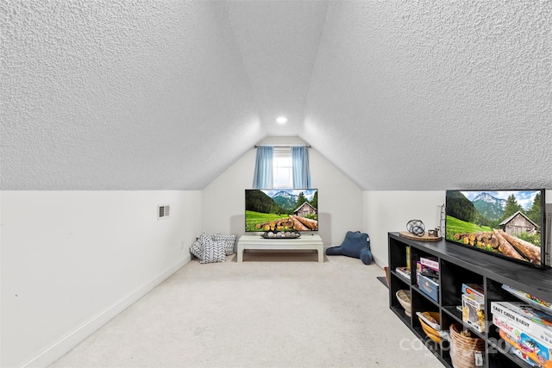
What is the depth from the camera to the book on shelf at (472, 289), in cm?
150.7
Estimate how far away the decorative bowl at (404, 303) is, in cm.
213.5
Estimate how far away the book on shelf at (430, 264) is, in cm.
186.5
